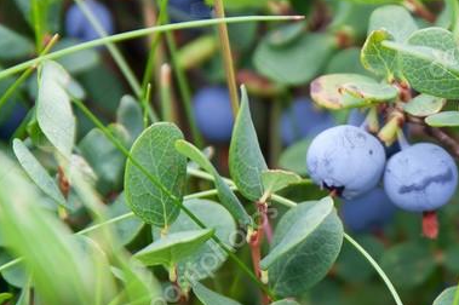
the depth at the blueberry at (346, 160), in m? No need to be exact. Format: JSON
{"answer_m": 0.21}
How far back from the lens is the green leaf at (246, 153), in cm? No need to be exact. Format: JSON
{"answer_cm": 20}
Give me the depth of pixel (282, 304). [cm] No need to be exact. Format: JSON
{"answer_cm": 21}
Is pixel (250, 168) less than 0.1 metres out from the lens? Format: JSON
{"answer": false}
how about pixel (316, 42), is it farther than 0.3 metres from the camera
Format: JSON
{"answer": false}
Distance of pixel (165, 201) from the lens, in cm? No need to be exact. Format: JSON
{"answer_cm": 20}
